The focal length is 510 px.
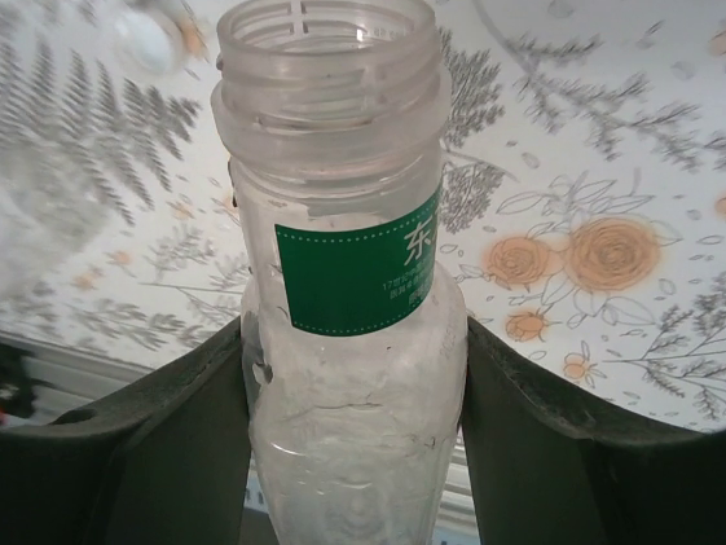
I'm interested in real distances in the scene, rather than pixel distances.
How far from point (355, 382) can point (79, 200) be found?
0.247 meters

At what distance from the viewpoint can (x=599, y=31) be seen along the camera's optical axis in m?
0.186

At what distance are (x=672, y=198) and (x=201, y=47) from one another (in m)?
0.215

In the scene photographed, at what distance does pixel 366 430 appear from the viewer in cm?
11.6

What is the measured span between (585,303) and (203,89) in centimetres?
20.9

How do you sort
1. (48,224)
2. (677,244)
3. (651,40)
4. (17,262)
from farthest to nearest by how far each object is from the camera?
1. (17,262)
2. (48,224)
3. (677,244)
4. (651,40)

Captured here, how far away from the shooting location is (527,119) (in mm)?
209

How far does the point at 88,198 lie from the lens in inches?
11.24

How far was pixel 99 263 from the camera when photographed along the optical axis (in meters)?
0.311

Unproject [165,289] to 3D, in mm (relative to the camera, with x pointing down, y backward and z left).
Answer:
(10, -309, 120)

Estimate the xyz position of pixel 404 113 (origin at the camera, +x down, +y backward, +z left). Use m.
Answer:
(-0.026, -0.084, -0.007)

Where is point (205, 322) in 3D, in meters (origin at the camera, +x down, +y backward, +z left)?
(0.031, -0.317, 0.098)

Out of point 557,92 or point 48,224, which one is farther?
point 48,224

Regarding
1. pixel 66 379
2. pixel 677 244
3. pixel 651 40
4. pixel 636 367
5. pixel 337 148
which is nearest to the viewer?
pixel 337 148

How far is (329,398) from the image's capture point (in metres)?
0.112

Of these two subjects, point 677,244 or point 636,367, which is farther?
point 636,367

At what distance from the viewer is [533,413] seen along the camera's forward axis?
0.078 meters

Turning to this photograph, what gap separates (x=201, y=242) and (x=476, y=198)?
15.2cm

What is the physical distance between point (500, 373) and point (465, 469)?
0.865 feet

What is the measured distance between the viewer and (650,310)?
24.2 centimetres

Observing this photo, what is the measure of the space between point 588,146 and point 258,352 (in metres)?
0.165

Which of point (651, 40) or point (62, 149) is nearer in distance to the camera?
point (651, 40)

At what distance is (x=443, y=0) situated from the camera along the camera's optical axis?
193mm
